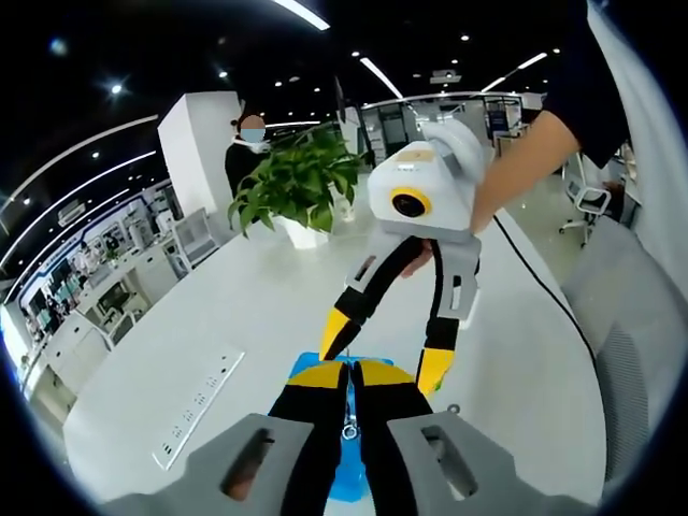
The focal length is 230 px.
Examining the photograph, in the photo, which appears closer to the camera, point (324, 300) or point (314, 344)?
point (314, 344)

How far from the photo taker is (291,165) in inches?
21.55

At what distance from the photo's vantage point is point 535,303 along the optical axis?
0.279m

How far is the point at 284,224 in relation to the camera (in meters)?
0.662

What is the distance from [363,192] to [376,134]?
208.53 inches

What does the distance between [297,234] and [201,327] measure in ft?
1.254

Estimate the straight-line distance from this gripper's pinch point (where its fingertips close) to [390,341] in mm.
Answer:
224

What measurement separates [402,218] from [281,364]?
0.296m

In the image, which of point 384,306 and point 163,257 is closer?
point 384,306

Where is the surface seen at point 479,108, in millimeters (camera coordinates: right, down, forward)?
(3374, -3877, 4124)

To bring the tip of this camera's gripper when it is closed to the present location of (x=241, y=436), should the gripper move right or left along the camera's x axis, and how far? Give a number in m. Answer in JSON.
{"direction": "left", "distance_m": 0.033}

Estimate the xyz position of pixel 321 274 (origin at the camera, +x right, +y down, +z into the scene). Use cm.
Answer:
(-6.3, 3.7, 54.0)

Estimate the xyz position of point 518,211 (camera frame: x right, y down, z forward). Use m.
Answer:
(2.183, -0.616, 2.264)

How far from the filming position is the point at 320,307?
1.410 ft

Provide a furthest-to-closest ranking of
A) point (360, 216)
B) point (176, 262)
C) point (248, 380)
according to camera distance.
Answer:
point (176, 262)
point (360, 216)
point (248, 380)

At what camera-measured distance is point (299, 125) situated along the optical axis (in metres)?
4.678

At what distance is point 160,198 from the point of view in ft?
12.977

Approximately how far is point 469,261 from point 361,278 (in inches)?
3.45

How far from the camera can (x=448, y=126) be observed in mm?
123

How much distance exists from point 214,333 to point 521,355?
57.1 cm

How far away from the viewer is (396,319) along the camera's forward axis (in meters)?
0.356

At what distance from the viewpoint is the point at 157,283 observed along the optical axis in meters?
1.741

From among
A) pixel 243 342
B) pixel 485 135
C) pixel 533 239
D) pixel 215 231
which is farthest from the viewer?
pixel 485 135

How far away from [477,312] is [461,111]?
6243 mm

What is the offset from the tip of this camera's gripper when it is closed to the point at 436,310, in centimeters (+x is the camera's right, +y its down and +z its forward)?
(5.8, -2.3, 3.2)

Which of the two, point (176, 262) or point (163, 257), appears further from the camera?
point (176, 262)

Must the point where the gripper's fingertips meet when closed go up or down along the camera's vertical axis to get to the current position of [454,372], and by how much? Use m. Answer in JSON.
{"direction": "down", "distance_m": 0.087}
